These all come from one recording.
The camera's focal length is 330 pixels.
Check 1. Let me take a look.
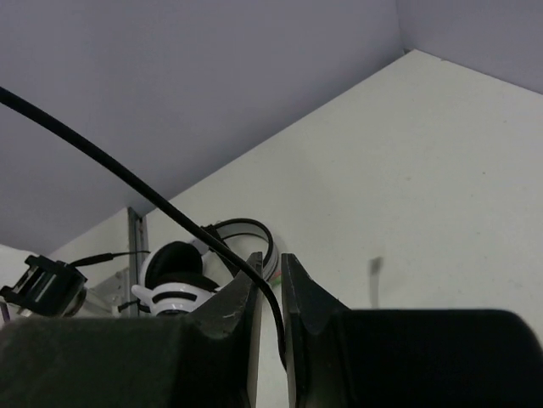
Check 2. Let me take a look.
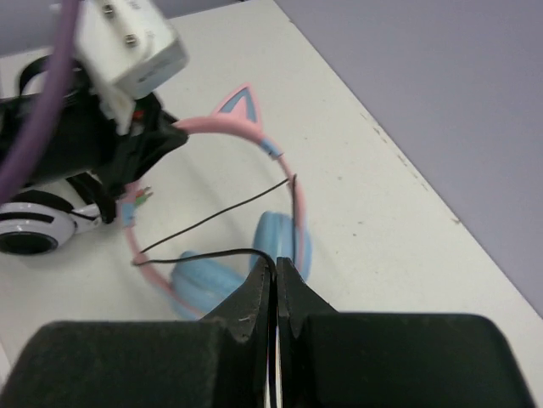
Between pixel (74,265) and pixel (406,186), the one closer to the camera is pixel (74,265).
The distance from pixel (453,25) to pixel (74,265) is 63 centimetres.
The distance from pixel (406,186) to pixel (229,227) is 34 centimetres.
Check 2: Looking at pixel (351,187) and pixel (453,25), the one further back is pixel (351,187).
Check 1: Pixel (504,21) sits 49 centimetres from the camera.
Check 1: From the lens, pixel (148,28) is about 56 centimetres away.
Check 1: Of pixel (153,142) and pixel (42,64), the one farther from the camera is pixel (153,142).
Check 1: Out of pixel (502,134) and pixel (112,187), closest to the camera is pixel (502,134).
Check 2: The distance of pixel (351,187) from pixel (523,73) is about 29 centimetres.
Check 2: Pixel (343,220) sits 57 centimetres from the camera.
